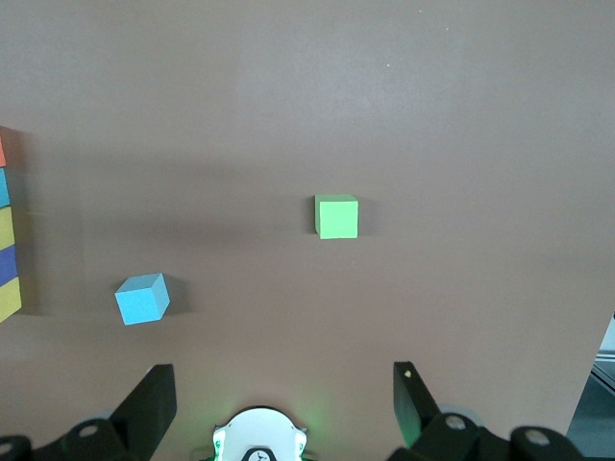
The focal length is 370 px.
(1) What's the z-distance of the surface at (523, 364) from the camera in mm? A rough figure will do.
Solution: 750 millimetres
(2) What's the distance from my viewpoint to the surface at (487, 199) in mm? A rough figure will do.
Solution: 640 millimetres
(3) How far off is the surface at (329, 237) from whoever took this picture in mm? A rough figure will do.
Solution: 580 millimetres
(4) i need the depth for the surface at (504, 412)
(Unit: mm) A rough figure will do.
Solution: 785 millimetres
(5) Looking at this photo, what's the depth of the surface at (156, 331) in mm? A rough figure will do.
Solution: 674 millimetres
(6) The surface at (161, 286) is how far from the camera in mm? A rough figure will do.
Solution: 632 millimetres
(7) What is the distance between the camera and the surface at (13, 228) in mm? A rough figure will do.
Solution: 603 millimetres
